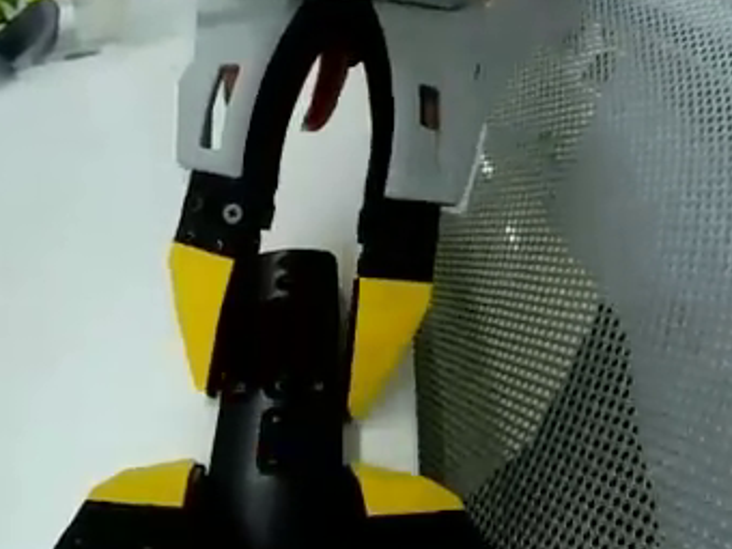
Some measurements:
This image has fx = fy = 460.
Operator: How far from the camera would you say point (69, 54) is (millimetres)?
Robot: The camera is 446 millimetres from point (69, 54).
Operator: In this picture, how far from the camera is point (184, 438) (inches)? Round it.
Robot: Maybe 5 inches.
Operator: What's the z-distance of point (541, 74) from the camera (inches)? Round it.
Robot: Depth: 8 inches.
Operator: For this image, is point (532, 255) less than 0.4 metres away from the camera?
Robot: Yes
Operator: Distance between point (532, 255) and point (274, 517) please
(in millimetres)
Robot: I get 141 millimetres.
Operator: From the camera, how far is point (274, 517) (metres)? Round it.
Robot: Depth: 0.10 metres.
